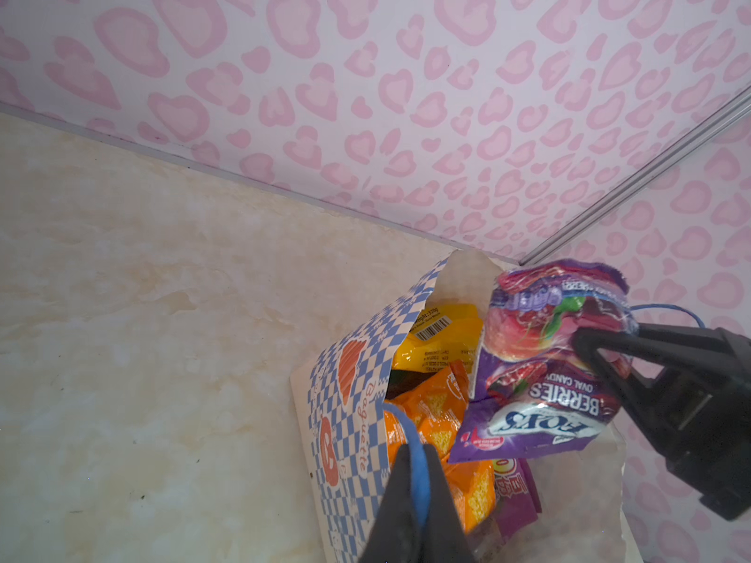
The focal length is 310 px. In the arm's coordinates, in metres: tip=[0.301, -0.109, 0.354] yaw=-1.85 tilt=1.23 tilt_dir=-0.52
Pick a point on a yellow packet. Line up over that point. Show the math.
Yellow packet: pixel (442, 338)
Where the gripper would land: (217, 531)
Gap right in the picture ≈ 0.133 m
Gap up in the picture ≈ 0.147 m
Picture right, in the arm's axes = (cos(yaw), sin(yaw)) = (cos(-1.85), sin(-1.85)) = (-0.276, -0.961)
Picture up, in the arm's axes = (-sin(yaw), cos(yaw)) = (0.961, -0.276)
Move = gap right × picture right + gap up × picture up = 0.133 × (-0.276, -0.961) + 0.147 × (0.961, -0.276) = (0.105, -0.168) m
Goal = tip + move = (0.301, -0.109) + (0.105, -0.168) = (0.406, -0.277) m
Distance to move = √(0.105² + (-0.168)²) = 0.198 m
Lined up before moving (within 0.02 m)? 0.198 ≥ 0.02, so no
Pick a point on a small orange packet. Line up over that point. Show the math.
Small orange packet: pixel (433, 405)
Where the gripper would land: (217, 531)
Gap right in the picture ≈ 0.116 m
Gap up in the picture ≈ 0.078 m
Picture right, in the arm's axes = (cos(yaw), sin(yaw)) = (cos(-1.85), sin(-1.85)) = (-0.276, -0.961)
Picture up, in the arm's axes = (-sin(yaw), cos(yaw)) = (0.961, -0.276)
Move = gap right × picture right + gap up × picture up = 0.116 × (-0.276, -0.961) + 0.078 × (0.961, -0.276) = (0.043, -0.133) m
Goal = tip + move = (0.301, -0.109) + (0.043, -0.133) = (0.344, -0.242) m
Distance to move = √(0.043² + (-0.133)²) = 0.140 m
Lined up before moving (within 0.02 m)? 0.140 ≥ 0.02, so no
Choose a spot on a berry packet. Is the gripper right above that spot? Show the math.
Berry packet: pixel (543, 405)
Where the gripper would land: (217, 531)
Gap right in the picture ≈ 0.134 m
Gap up in the picture ≈ 0.053 m
Picture right, in the arm's axes = (cos(yaw), sin(yaw)) = (cos(-1.85), sin(-1.85)) = (-0.276, -0.961)
Picture up, in the arm's axes = (-sin(yaw), cos(yaw)) = (0.961, -0.276)
Move = gap right × picture right + gap up × picture up = 0.134 × (-0.276, -0.961) + 0.053 × (0.961, -0.276) = (0.014, -0.143) m
Goal = tip + move = (0.301, -0.109) + (0.014, -0.143) = (0.315, -0.252) m
Distance to move = √(0.014² + (-0.143)²) = 0.144 m
Lined up (within 0.02 m)? 0.144 ≥ 0.02, so no
